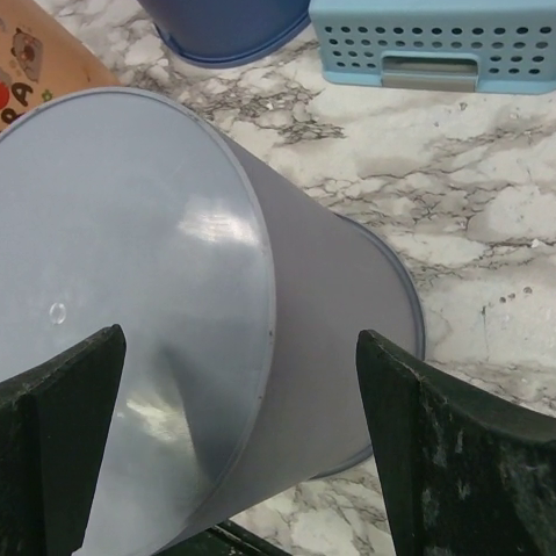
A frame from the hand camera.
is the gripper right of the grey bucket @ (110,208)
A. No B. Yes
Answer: B.
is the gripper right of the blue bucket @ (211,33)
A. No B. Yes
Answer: B.
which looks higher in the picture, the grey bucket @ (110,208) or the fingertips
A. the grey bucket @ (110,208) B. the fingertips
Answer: A.
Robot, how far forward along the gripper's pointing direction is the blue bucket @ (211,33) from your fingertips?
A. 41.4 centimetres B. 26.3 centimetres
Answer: A.
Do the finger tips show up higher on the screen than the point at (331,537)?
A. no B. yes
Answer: B.
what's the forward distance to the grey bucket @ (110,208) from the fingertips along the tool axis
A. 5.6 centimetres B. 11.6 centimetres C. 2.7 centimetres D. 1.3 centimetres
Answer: A.
